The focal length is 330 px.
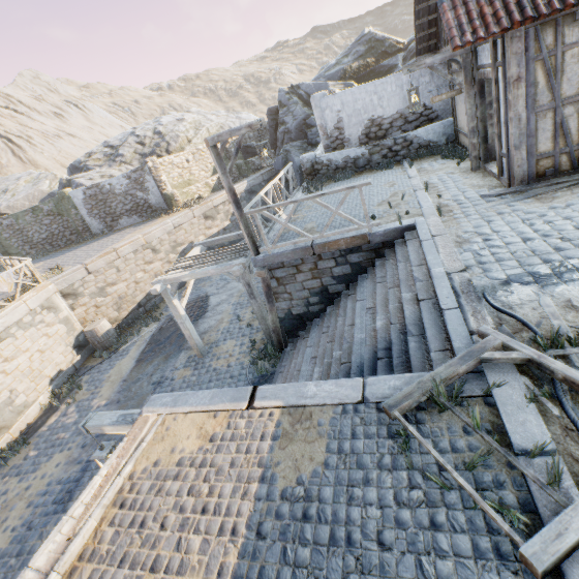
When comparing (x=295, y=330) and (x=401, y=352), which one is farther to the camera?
(x=295, y=330)

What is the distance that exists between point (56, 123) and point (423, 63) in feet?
244

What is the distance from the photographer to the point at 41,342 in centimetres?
1262

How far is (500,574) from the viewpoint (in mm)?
2158

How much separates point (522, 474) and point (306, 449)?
70.8 inches

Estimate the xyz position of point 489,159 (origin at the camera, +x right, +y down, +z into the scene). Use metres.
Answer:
(5.25, -3.42, 8.45)

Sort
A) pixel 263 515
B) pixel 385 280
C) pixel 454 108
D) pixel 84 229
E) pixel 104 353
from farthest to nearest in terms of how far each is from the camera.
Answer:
pixel 84 229, pixel 104 353, pixel 454 108, pixel 385 280, pixel 263 515

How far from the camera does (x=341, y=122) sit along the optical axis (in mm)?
12848

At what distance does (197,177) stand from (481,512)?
22677 millimetres

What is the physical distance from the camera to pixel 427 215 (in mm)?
7070

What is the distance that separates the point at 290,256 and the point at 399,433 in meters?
5.60

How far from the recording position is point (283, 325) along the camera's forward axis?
954 centimetres

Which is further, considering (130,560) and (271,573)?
(130,560)

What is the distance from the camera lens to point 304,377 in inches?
290

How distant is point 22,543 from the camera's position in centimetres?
754

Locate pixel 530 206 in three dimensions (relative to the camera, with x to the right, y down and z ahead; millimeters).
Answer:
(4505, -1565, 6045)

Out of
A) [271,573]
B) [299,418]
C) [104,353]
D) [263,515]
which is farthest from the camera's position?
[104,353]

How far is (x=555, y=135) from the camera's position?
6.17 m

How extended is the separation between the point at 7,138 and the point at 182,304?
54743 millimetres

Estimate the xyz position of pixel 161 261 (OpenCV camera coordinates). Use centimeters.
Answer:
(-652, -150, 1695)

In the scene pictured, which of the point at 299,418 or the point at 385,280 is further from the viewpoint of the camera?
the point at 385,280

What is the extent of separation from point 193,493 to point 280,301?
6035 mm

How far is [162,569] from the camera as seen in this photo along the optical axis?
2.87 m
